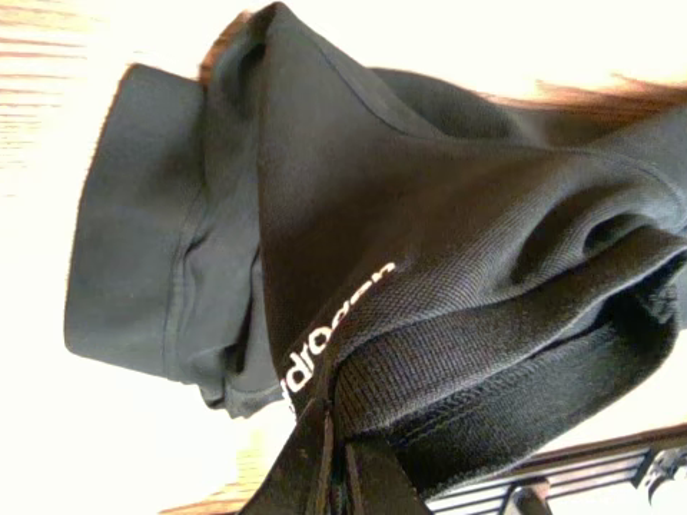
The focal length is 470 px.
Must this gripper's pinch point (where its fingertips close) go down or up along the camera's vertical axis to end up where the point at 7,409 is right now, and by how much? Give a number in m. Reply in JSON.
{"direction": "down", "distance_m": 0.064}

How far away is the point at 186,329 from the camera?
281 millimetres

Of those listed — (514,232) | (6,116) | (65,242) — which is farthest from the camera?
(65,242)

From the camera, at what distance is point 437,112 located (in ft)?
0.84

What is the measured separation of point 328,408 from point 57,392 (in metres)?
0.28

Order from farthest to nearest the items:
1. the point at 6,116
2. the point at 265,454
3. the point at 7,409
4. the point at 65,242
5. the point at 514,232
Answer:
the point at 265,454 → the point at 7,409 → the point at 65,242 → the point at 6,116 → the point at 514,232

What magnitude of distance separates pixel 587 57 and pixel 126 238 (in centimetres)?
29.4

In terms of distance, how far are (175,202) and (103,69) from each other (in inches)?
2.84

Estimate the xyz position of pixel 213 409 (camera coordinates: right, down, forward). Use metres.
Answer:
(-0.093, 0.110, 0.332)

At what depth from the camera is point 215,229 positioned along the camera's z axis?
257mm

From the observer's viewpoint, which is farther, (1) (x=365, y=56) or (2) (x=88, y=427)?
(2) (x=88, y=427)

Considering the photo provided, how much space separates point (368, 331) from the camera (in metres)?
0.10

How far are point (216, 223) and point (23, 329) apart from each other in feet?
0.44

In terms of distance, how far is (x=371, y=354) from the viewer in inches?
3.70

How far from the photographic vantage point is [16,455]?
12.23 inches

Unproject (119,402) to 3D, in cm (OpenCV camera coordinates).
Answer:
(-15.2, 9.9, 31.3)

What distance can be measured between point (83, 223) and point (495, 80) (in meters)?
0.25

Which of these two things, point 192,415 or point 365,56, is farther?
point 192,415

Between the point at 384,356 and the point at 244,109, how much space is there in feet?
0.59

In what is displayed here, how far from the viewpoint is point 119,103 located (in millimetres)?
229

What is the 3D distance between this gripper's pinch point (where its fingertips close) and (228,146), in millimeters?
179

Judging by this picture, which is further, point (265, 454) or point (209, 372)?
point (265, 454)

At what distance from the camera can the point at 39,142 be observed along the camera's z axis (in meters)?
0.23

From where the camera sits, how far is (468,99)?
0.864ft

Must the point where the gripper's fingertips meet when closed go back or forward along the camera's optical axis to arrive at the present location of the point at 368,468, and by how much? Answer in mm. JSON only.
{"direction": "back", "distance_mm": 31}

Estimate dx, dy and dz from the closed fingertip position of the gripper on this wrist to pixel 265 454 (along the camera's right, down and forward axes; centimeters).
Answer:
(-6.1, 12.5, 27.9)

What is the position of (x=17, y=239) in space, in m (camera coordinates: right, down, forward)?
(-0.175, -0.010, 0.246)
